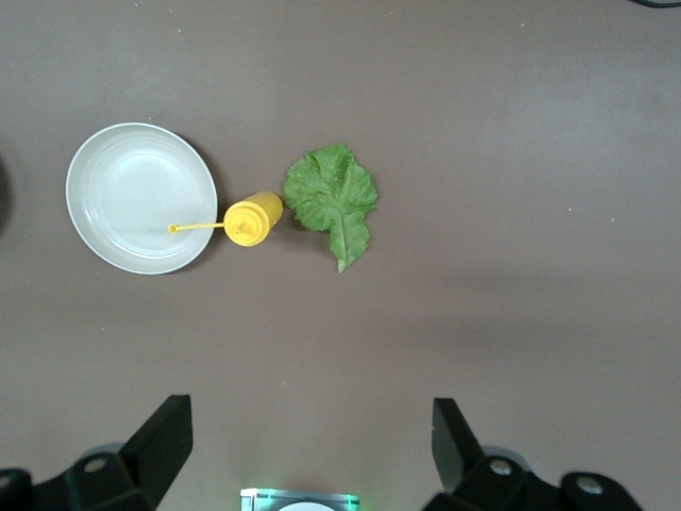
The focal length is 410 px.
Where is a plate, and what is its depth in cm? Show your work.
Position in the image: (138, 180)
Edges: (66, 198), (216, 198)
Size in pixels = 216 - 66 = 150 px
Real size ≈ 19.5 cm
Depth = focal length · real size / size in pixels = 410 · 19.5 / 150 = 53.3 cm
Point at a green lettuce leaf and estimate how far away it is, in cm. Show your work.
Position in the image: (330, 192)
Edges: (303, 158), (368, 240)
Size in pixels = √((368 - 303)² + (240 - 158)²) = 105 px
Real size ≈ 14.2 cm
Depth = focal length · real size / size in pixels = 410 · 14.2 / 105 = 55.4 cm
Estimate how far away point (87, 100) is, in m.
0.531
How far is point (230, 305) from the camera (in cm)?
60.0
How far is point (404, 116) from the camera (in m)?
0.542
